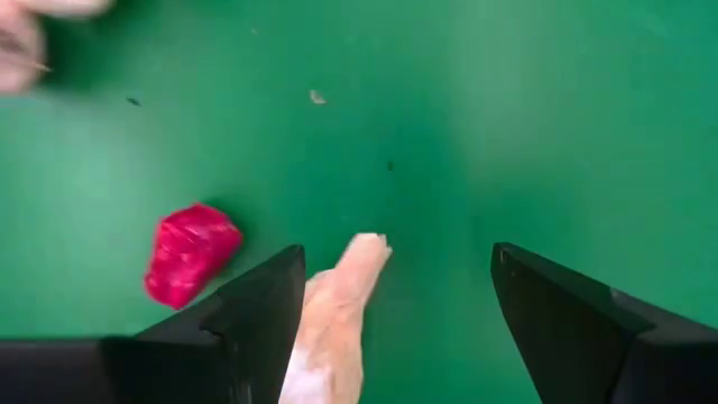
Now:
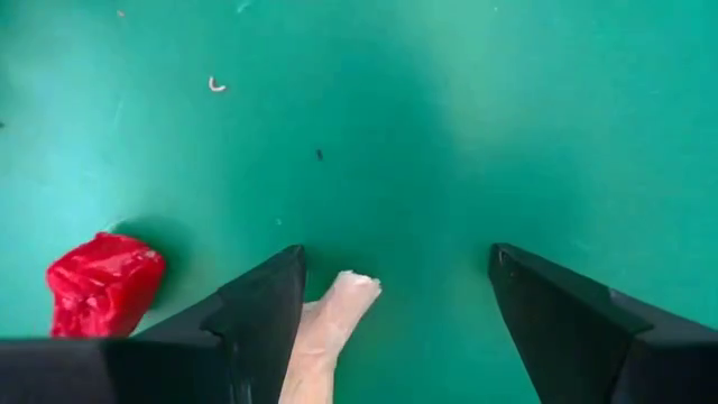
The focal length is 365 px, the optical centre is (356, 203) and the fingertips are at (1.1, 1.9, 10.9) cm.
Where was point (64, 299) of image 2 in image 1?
[163, 251]
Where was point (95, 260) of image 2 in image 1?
[190, 224]
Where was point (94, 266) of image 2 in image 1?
[189, 229]
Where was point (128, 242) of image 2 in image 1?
[215, 215]
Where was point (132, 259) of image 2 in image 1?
[217, 229]
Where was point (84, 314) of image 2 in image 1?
[177, 266]
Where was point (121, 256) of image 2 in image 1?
[209, 225]
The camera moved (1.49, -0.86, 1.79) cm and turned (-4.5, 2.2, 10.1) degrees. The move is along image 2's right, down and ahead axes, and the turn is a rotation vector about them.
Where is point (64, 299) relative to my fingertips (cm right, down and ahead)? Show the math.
In image 1: (163, 251)
Lens distortion: small
Corrected for the turn = (163, 251) rotated by (4.5, -2.2, -10.1) degrees = (156, 257)
Shift in x = 156 - 64 = 92 px
Pixels from centre = 156 - 356 = -200 px
Depth = (focal length * move right - pixels from centre * move ahead) / shift = (365 * 1.49 - (-200) * 1.79) / 92 = (543.85 - (-358)) / 92 = 901.85 / 92 = 9.8 cm
Right of the camera: about -8.0 cm
Down from the camera: about 2.6 cm
From the fingertips = (right, down, depth) - fingertips = (-8.0, 2.6, 9.8) - (1.1, 1.9, 10.9) = (-9.1, 0.7, -1.1) cm
Between the fingers? no
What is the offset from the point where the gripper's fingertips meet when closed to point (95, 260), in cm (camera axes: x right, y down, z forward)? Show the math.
In image 1: (190, 224)
Lens distortion: small
Corrected for the turn = (190, 224) rotated by (4.5, -2.2, -10.1) degrees = (178, 226)
Shift in x = 178 - 95 = 83 px
Pixels from centre = 178 - 356 = -178 px
Depth = (focal length * move right - pixels from centre * move ahead) / shift = (365 * 1.49 - (-178) * 1.79) / 83 = (543.85 - (-318.62)) / 83 = 862.47 / 83 = 10.4 cm
Right of the camera = (x - centre x) * depth / focal length = (95 - 356) * 10.4 / 365 = -7.4 cm
Down from the camera = (y - centre y) * depth / focal length = (260 - 203) * 10.4 / 365 = 1.6 cm
From the fingertips = (right, down, depth) - fingertips = (-7.4, 1.6, 10.4) - (1.1, 1.9, 10.9) = (-8.5, -0.3, -0.5) cm
Between the fingers? no
